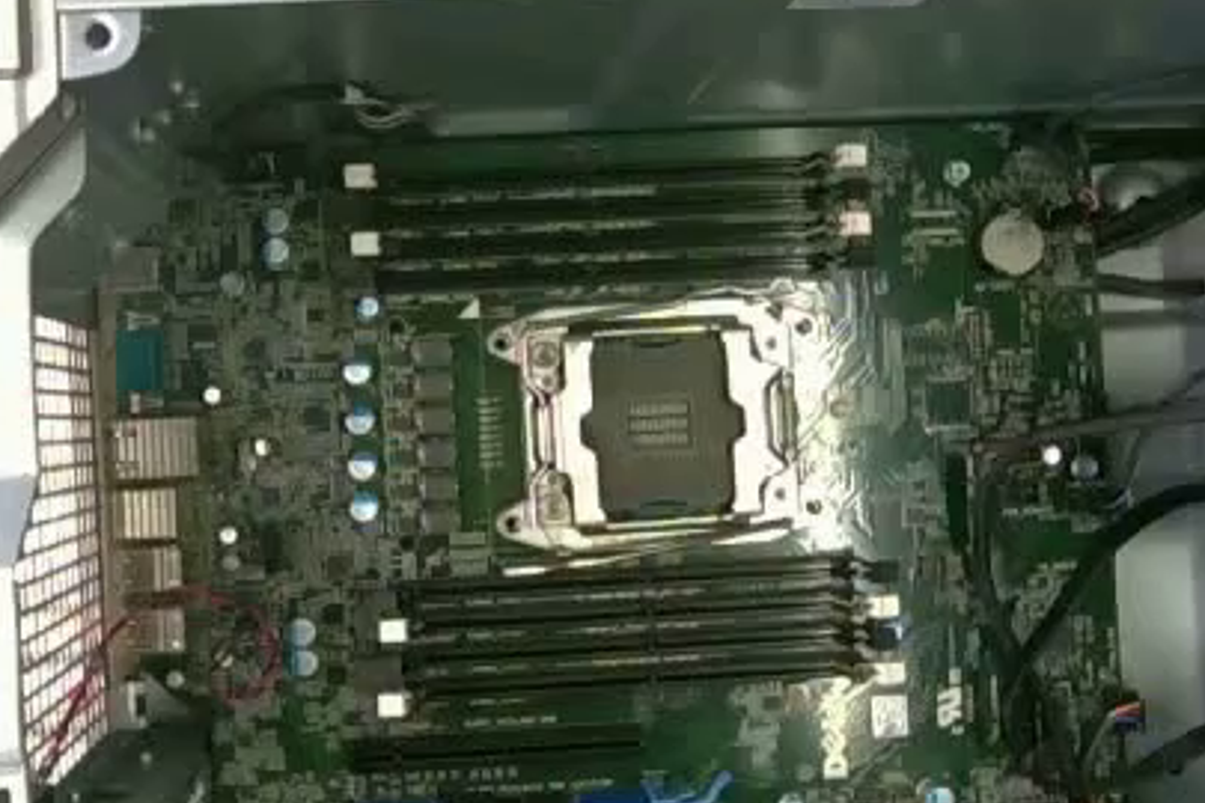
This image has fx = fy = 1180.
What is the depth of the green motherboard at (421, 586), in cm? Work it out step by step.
True span ≈ 25.9 cm
Edge pixels: (120, 597), (965, 567)
Span in the image = sqrt((965 - 120)^2 + (597 - 567)^2) = 846 px
Distance from the camera = focal length * true span / span in the image = 1180 * 25.9 / 846 = 36.1 cm
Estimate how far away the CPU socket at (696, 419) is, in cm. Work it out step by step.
True span ≈ 9.0 cm
Edge pixels: (526, 434), (813, 410)
Span in the image = sqrt((813 - 526)^2 + (434 - 410)^2) = 288 px
Distance from the camera = focal length * true span / span in the image = 1180 * 9.0 / 288 = 36.9 cm
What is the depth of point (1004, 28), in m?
0.27
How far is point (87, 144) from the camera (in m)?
0.23
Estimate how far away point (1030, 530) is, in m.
0.36
